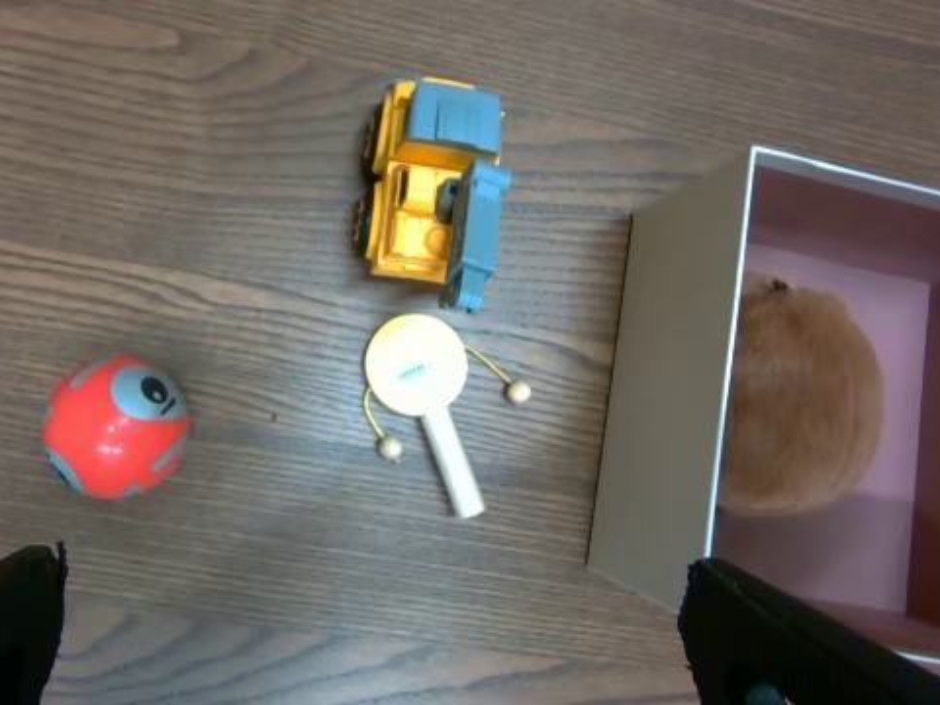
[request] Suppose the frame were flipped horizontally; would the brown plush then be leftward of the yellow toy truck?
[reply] yes
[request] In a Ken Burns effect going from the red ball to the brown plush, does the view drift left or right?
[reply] right
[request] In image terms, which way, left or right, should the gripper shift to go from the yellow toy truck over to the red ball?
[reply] left
